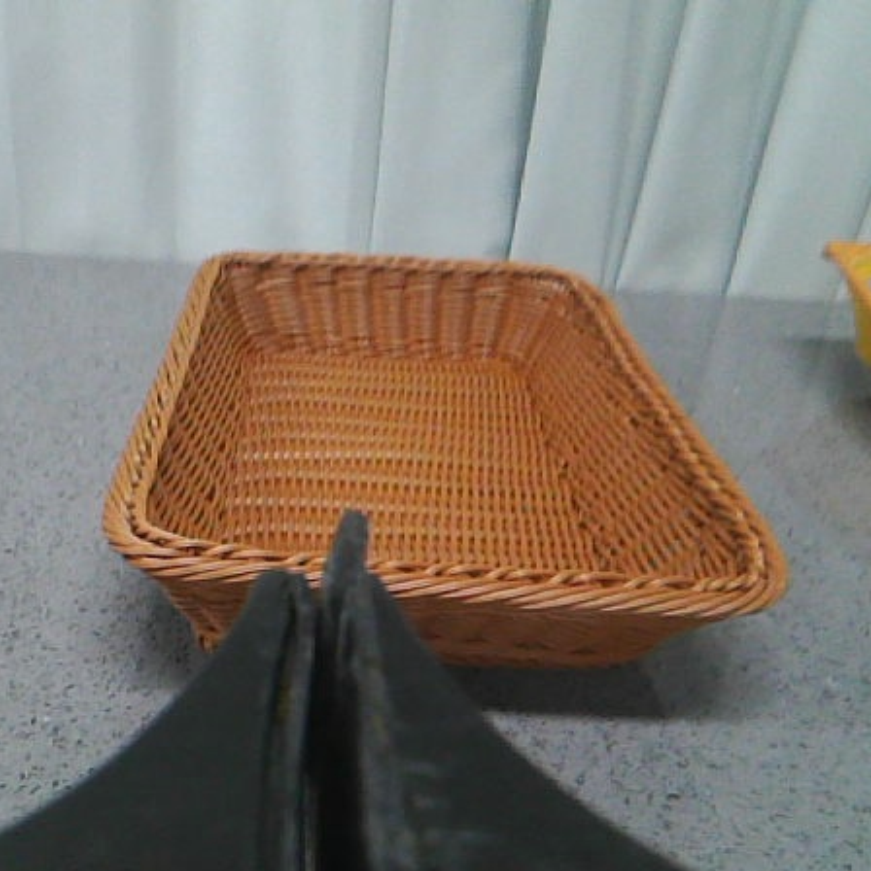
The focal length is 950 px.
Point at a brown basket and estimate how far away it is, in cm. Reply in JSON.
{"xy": [471, 403], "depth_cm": 56.1}
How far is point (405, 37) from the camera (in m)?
0.70
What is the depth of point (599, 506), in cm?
44.8
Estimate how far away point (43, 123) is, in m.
0.74
